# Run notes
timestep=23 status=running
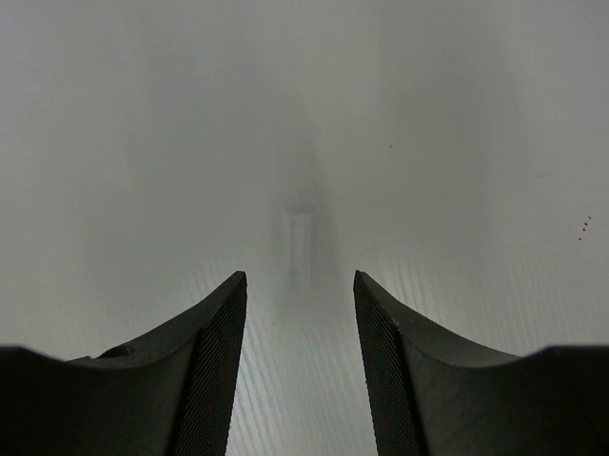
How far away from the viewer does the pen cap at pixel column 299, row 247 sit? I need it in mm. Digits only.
202
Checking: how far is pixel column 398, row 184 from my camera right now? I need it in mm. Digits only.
201
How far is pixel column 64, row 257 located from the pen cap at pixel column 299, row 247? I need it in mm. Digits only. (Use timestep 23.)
132
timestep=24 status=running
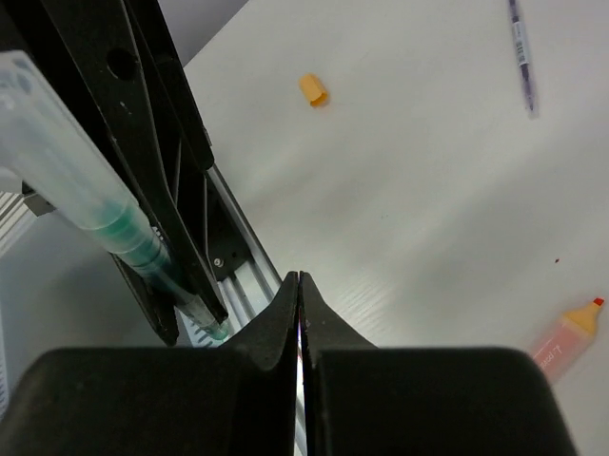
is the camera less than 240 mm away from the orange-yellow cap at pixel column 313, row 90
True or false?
false
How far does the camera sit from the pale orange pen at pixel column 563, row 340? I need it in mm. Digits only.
264
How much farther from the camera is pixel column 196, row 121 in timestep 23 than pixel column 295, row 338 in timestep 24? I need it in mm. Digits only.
116
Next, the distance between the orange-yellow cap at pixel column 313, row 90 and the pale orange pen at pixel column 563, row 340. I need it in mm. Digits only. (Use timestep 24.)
342
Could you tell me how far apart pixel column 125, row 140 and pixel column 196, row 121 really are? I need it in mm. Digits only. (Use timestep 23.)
42
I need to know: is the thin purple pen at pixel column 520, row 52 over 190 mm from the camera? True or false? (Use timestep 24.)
true
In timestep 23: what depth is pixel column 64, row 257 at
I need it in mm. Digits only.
207
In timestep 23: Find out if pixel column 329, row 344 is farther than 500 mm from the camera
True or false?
false
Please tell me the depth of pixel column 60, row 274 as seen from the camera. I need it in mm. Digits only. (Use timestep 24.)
583
